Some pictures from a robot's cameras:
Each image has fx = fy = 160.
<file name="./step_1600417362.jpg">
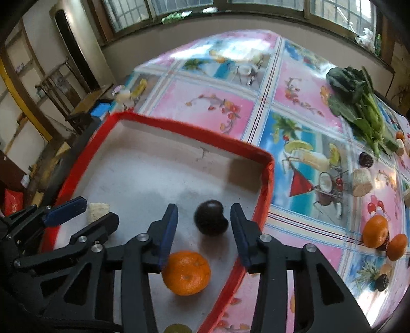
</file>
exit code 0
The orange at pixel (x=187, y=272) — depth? 8.4 cm.
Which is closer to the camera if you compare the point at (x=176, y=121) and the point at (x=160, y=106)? The point at (x=176, y=121).
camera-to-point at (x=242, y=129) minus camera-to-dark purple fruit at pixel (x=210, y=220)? 6.7 cm.
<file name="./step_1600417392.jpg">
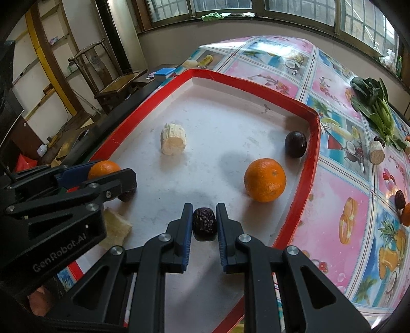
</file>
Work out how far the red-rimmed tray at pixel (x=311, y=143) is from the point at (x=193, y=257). 15.6 cm.
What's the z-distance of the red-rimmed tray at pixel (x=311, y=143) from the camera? 13.5 cm.
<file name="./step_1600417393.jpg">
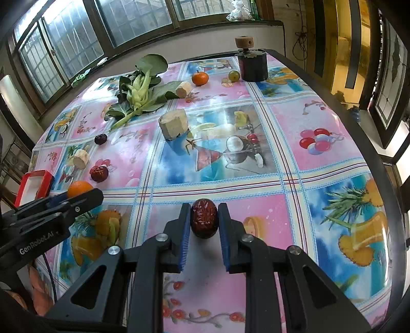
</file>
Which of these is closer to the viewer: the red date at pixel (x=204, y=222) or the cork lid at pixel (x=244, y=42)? The red date.
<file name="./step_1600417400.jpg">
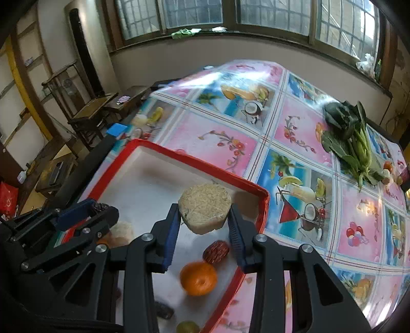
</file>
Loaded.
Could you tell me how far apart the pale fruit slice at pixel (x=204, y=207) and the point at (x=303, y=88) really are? 38.0 cm.
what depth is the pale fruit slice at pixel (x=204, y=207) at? 10.1 cm.
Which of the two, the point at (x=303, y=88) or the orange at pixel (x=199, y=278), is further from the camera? The point at (x=303, y=88).
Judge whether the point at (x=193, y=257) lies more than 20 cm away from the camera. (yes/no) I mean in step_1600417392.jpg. No.
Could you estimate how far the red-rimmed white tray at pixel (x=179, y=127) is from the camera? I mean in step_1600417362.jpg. 14.9 cm.
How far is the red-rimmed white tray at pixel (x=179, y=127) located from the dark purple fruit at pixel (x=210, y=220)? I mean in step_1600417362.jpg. 9.2 cm.
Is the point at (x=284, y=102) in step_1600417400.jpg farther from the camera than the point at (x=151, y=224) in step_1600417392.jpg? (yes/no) Yes.
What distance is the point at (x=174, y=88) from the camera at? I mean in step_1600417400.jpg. 26.3 cm.
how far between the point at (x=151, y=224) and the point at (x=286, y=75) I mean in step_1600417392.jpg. 29.6 cm.
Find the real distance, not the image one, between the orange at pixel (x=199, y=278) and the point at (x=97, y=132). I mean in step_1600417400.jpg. 130.1 cm.
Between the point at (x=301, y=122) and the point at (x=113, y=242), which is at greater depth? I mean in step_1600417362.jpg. The point at (x=301, y=122).
